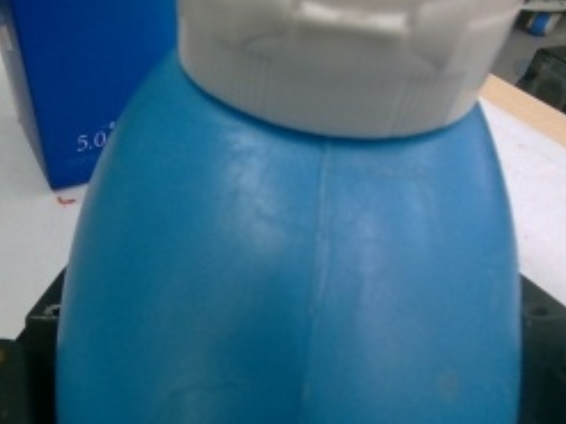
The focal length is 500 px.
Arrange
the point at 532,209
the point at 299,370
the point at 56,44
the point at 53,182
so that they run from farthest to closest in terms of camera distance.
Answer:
the point at 532,209
the point at 53,182
the point at 56,44
the point at 299,370

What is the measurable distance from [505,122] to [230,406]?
0.428 m

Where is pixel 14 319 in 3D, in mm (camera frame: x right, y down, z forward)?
(-124, 50, 217)

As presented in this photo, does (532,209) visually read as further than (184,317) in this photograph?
Yes

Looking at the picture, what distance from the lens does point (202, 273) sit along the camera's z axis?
0.054 m

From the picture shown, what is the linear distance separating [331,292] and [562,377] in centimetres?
4.4

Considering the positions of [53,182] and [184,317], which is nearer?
[184,317]

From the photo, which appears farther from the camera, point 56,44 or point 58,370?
point 56,44

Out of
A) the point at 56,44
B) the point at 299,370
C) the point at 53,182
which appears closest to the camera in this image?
the point at 299,370

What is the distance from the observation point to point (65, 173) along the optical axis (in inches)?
11.05

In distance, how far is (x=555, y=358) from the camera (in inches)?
3.13

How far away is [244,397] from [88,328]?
2.2 centimetres

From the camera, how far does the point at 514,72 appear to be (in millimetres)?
2059

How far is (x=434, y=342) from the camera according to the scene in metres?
0.056

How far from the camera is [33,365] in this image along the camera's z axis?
0.227 feet

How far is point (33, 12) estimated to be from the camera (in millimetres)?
221

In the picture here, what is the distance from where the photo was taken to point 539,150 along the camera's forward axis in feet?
1.316

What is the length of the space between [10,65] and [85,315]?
0.893 feet

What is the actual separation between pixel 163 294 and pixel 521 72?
2268 millimetres

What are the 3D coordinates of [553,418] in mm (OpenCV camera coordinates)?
(39, 30, 76)

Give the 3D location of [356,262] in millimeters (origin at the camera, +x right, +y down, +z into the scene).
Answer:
(8, 5, 55)

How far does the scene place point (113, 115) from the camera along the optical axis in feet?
0.904

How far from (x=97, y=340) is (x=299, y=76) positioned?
39 mm
